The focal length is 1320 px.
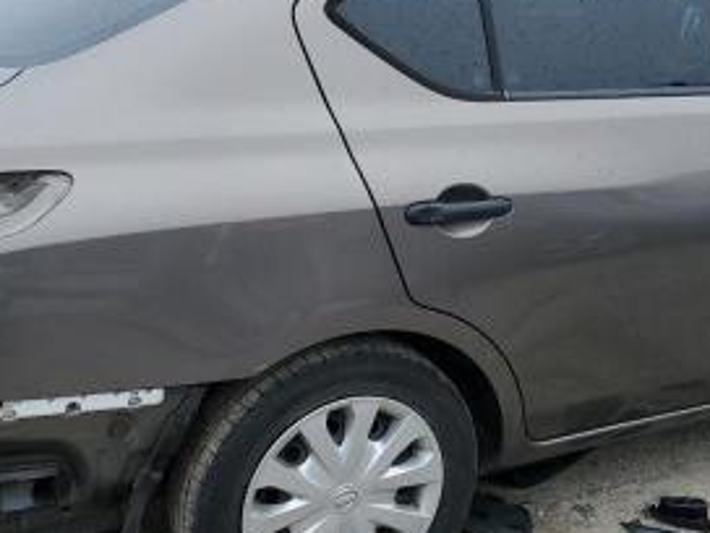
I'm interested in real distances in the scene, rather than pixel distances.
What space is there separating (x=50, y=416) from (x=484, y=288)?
36.4 inches

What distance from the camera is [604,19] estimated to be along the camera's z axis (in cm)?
307

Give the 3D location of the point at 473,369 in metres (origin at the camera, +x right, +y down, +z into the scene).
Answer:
(0.27, 0.23, 2.97)

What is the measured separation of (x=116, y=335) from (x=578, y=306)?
1.06 meters

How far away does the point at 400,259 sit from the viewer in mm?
2714

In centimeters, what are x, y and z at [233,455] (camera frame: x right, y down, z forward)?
(-24, 38, 268)

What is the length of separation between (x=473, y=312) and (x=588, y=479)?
3.31 feet

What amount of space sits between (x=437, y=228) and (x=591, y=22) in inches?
27.3

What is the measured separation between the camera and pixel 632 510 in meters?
3.47

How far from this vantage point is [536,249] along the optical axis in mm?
2867

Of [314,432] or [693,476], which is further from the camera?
[693,476]

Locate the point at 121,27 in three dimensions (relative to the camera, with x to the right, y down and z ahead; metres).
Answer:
(-0.47, -0.48, 2.70)

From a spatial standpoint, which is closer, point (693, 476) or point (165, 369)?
point (165, 369)

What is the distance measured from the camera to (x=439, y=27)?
285cm

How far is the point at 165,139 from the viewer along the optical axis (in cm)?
256

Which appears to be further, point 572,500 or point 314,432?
point 572,500

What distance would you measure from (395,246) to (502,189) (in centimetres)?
28

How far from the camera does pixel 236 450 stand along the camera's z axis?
268cm

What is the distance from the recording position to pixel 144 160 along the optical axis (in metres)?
2.53

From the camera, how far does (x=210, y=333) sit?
257cm

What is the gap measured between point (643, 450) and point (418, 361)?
4.06ft
